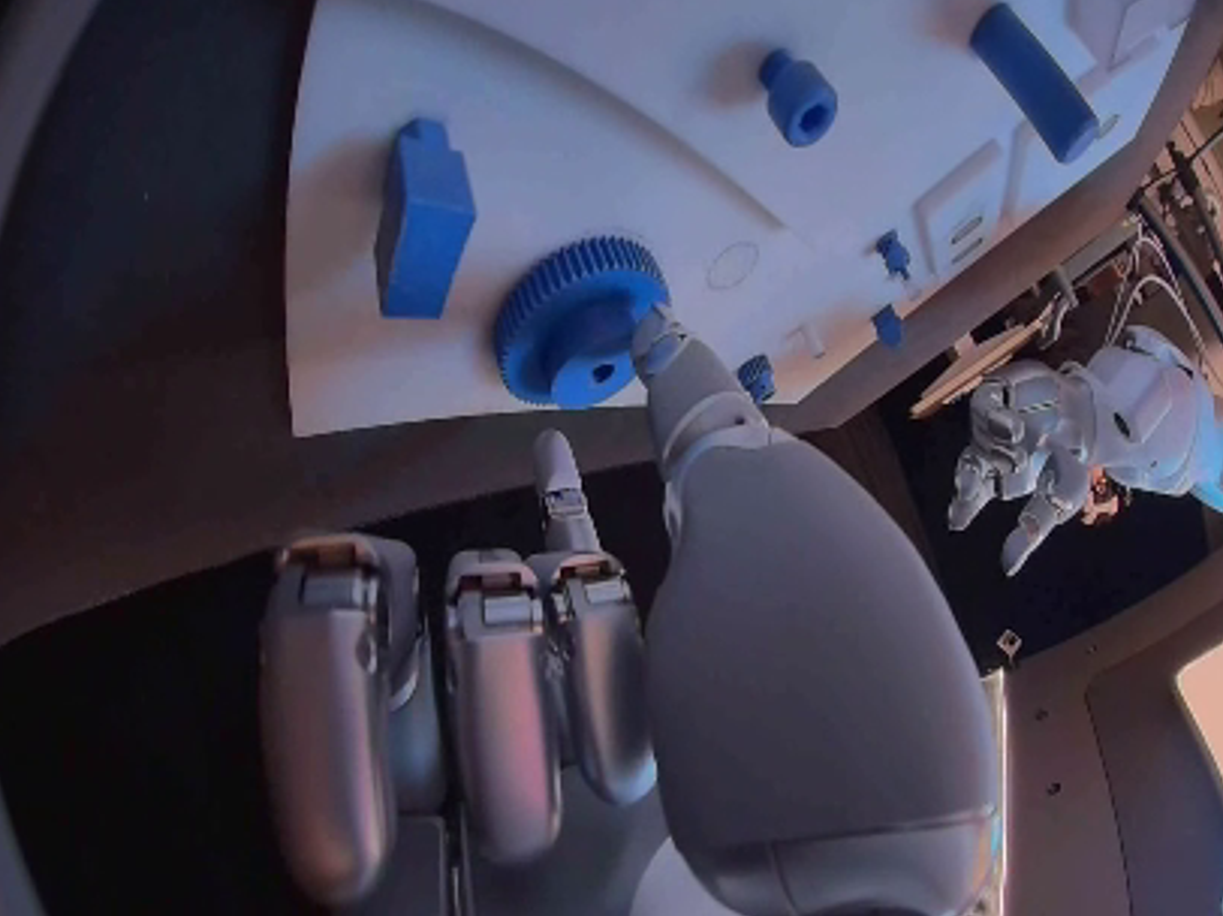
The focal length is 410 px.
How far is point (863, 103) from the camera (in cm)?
8.0
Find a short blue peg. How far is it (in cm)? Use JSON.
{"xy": [796, 91], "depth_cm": 6.0}
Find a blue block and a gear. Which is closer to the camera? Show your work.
Blue block: at (423, 212), depth ~ 5.0 cm
Gear: at (579, 317), depth ~ 11.2 cm
Compare the depths: 5.0 < 11.2
Answer: blue block
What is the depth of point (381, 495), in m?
0.167
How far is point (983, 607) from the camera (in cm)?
240.9
